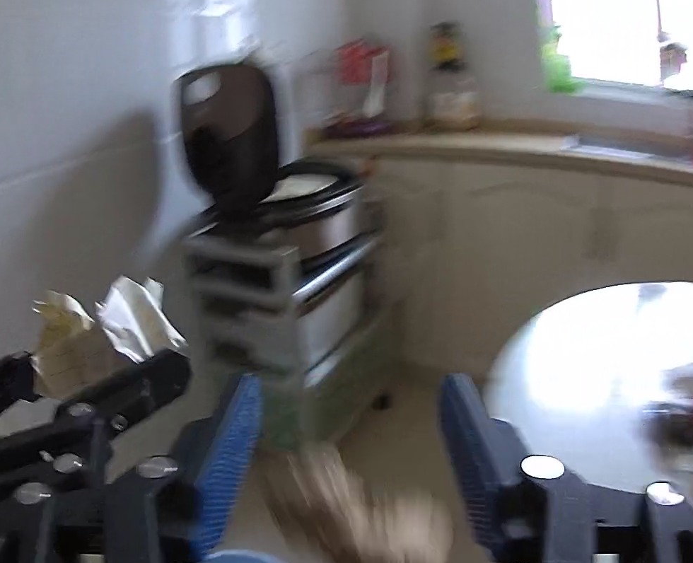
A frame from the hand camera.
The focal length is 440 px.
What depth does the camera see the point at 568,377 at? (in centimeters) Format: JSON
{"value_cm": 34.0}

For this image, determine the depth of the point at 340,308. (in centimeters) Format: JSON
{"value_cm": 102.8}

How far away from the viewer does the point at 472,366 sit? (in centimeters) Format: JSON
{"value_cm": 126.4}

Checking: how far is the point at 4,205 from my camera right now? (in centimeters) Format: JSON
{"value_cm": 54.4}

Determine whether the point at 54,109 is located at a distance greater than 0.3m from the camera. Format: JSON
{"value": true}

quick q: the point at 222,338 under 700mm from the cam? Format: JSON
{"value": false}

